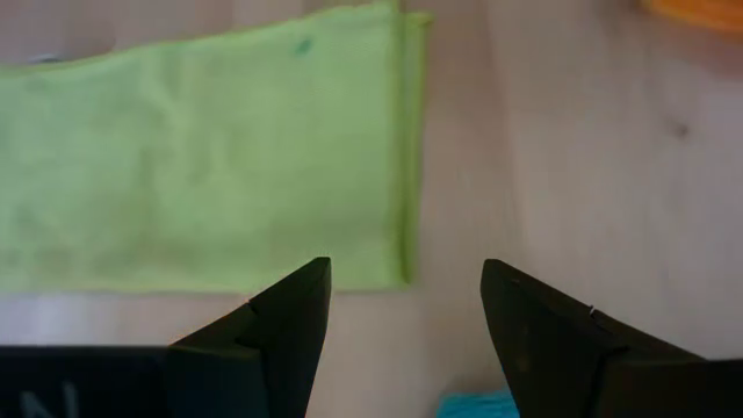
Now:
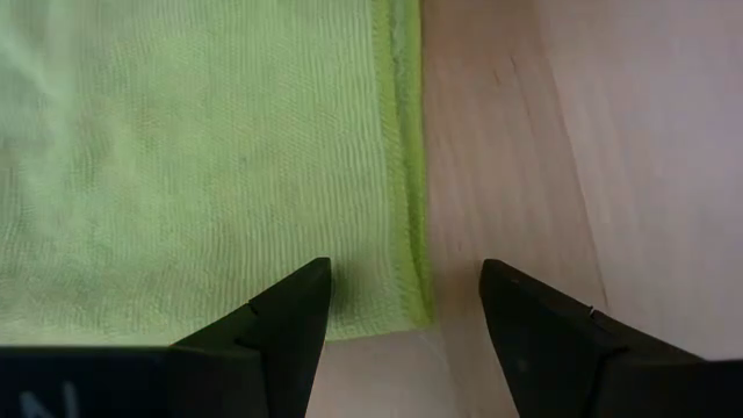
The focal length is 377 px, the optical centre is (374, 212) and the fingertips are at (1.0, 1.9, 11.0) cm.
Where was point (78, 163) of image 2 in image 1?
[189, 168]
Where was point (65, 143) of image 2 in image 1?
[183, 155]
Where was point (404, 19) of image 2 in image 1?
[411, 89]
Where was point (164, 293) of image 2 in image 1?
[239, 257]
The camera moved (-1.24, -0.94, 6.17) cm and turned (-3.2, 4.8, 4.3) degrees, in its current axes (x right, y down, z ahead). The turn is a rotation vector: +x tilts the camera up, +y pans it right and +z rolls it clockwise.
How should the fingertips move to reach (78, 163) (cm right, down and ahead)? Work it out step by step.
Match in image 1: (189, 168)
Lens distortion: small
Corrected for the turn = (189, 168) rotated by (3.2, -4.8, -4.3) degrees = (143, 160)
Parallax in x = 143 - 78 = 65 px
Pixels from centre = 143 - 374 = -231 px
Depth = (focal length * move right - pixels from centre * move ahead) / parallax = (377 * (-1.24) - (-231) * 6.17) / 65 = (-467.48 - (-1425.27)) / 65 = 957.79 / 65 = 14.7 cm
Right of the camera ≈ -11.7 cm
Down from the camera ≈ -2.0 cm
From the fingertips = (right, down, depth) - fingertips = (-11.7, -2.0, 14.7) - (1.0, 1.9, 11.0) = (-12.7, -3.9, 3.7) cm
Between the fingers? no
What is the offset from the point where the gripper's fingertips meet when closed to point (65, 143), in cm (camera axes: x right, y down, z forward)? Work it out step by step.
Match in image 1: (183, 155)
Lens distortion: small
Corrected for the turn = (183, 155) rotated by (3.2, -4.8, -4.3) degrees = (135, 147)
Parallax in x = 135 - 65 = 70 px
Pixels from centre = 135 - 374 = -239 px
Depth = (focal length * move right - pixels from centre * move ahead) / parallax = (377 * (-1.24) - (-239) * 6.17) / 70 = (-467.48 - (-1474.63)) / 70 = 1007.15 / 70 = 14.4 cm
Right of the camera ≈ -12.0 cm
Down from the camera ≈ -2.7 cm
From the fingertips = (right, down, depth) - fingertips = (-12.0, -2.7, 14.4) - (1.0, 1.9, 11.0) = (-13.0, -4.6, 3.4) cm
Between the fingers? no
